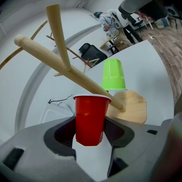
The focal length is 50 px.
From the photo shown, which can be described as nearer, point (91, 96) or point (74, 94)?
point (91, 96)

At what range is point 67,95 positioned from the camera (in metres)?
0.935

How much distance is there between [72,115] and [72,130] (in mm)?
407

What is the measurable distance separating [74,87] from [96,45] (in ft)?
4.991

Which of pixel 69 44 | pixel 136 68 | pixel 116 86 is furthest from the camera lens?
pixel 69 44

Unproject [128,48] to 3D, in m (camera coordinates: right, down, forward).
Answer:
(0.299, -0.332, 0.303)

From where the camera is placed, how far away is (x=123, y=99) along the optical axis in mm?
189

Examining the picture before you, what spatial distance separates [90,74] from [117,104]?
2.044 feet

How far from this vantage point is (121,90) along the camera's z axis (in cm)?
10.2

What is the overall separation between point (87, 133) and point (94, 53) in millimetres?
1469

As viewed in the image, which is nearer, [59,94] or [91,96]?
[91,96]

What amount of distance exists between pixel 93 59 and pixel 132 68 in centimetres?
114.6

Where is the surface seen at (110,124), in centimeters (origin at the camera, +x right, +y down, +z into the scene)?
(2.8, 4.6, 6.6)

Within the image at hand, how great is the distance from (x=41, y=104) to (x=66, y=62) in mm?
1066

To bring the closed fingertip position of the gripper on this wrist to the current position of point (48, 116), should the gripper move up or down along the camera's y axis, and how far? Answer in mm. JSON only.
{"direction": "down", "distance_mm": 140}

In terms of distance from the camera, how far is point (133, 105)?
148 millimetres

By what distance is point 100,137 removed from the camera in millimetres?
71

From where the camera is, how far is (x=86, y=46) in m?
1.072

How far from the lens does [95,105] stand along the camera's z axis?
0.073 m

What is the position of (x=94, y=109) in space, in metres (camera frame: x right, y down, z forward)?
(0.006, 0.026, 0.073)

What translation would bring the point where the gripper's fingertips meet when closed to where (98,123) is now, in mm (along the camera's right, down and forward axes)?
(6, -3, -37)

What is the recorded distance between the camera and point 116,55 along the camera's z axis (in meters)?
0.399

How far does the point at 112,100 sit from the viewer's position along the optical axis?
12.5 centimetres

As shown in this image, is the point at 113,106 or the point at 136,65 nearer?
the point at 113,106

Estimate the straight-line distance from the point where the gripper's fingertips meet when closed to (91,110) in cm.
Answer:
4.6

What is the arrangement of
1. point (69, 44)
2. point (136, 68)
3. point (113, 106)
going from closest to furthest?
1. point (113, 106)
2. point (136, 68)
3. point (69, 44)

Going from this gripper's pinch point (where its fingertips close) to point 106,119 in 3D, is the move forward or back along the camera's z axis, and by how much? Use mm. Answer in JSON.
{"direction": "back", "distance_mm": 31}
